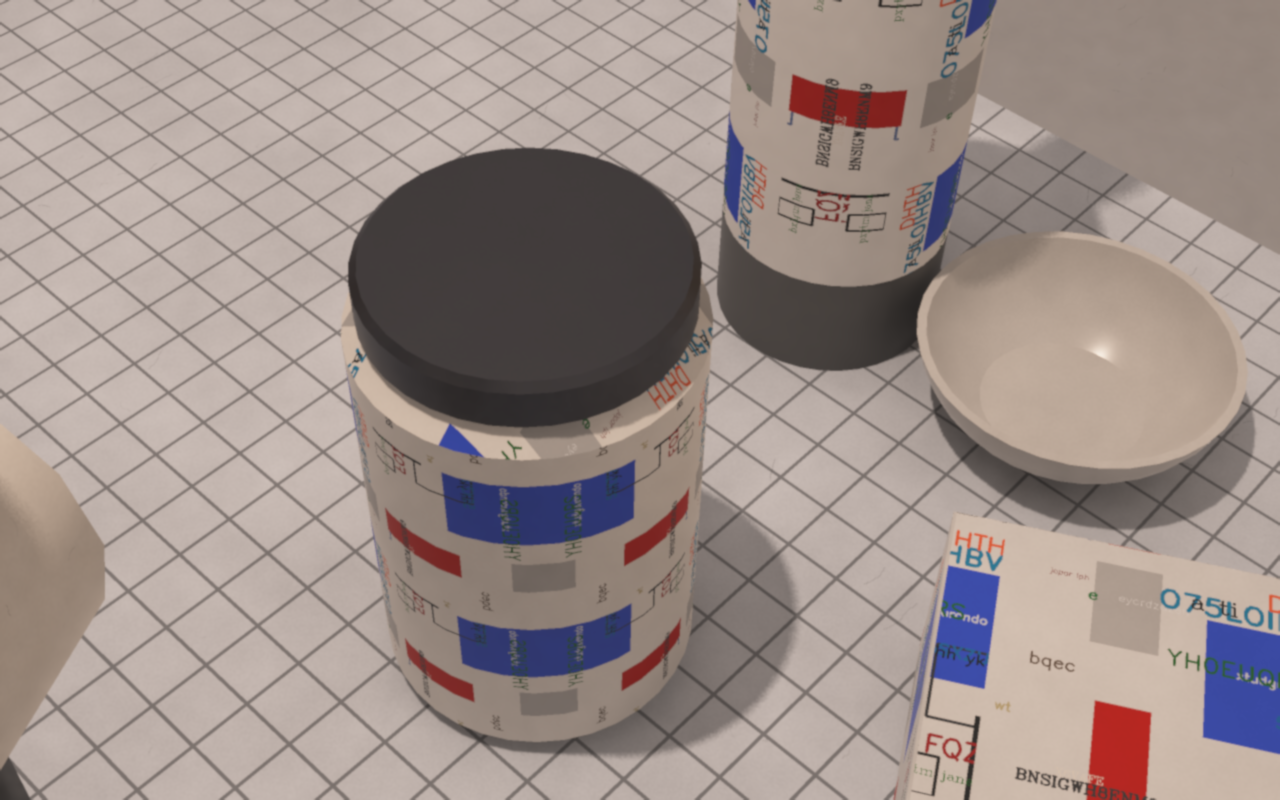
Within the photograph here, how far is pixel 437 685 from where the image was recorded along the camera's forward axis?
46.3cm

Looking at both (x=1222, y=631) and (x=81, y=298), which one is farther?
(x=81, y=298)

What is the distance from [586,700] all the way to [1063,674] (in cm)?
12.6

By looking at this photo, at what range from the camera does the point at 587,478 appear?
386 mm

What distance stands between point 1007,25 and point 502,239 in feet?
6.204

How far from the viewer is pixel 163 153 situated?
64.0 centimetres

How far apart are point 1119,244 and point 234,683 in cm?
31.9

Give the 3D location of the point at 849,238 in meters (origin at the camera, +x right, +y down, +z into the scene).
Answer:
(0.065, -0.050, 0.527)

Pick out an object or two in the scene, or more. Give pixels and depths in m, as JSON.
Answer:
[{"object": "bowl", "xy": [1080, 356], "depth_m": 0.573}]

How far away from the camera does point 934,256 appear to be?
21.79 inches

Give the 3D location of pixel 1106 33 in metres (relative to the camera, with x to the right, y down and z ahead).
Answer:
(0.595, -0.467, 2.157)

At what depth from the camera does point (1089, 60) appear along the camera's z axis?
2.119 m

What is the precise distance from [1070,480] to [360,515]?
0.719 feet

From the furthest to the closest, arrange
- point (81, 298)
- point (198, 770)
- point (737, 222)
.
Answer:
1. point (81, 298)
2. point (737, 222)
3. point (198, 770)

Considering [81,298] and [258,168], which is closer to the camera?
[81,298]

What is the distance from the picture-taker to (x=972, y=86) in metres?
0.505

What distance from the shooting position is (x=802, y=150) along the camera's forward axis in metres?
0.506

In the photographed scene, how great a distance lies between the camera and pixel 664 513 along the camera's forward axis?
41.7 cm
